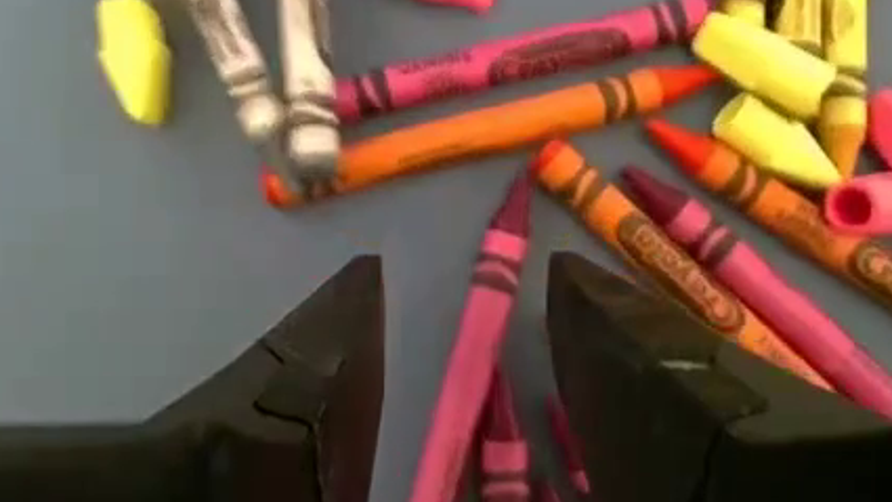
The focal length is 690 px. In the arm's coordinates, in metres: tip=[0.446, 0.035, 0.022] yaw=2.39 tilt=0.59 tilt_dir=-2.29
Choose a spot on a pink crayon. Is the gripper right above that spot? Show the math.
Pink crayon: at (469, 360)
Where the gripper would land: (455, 302)
Error right in the image ~ 0.002 m
Error up in the image ~ -0.011 m
Image right, in the arm's axes = (cos(yaw), sin(yaw)) = (cos(2.39), sin(2.39)) = (-0.731, 0.683)
Image up, in the arm's axes = (-sin(yaw), cos(yaw)) = (-0.683, -0.731)
Move = error right * image right + error up * image up = 0.002 * (-0.731, 0.683) + (-0.011) * (-0.683, -0.731) = (0.006, 0.009) m
New position = tip + move = (0.446, 0.035) + (0.006, 0.009) = (0.452, 0.044) m
Length of the move = sqrt(0.006**2 + 0.009**2) = 0.011 m
Lined up (within 0.02 m)? 0.011 < 0.02, so yes
